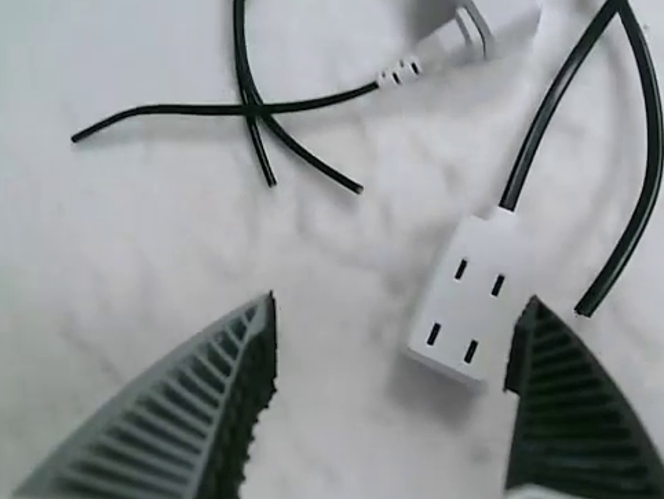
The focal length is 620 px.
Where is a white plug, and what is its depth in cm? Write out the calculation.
Position in the image: (480, 290)
Endpoints: (449, 375), (505, 210)
Span in pixels = sqrt((505 - 449)^2 + (375 - 210)^2) = 174 px
Real span: about 5.8 cm
Depth = focal length * real span / span in pixels = 620 * 5.8 / 174 = 20.7 cm
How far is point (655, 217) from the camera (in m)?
0.202
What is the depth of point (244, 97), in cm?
24.1
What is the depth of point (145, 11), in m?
0.264
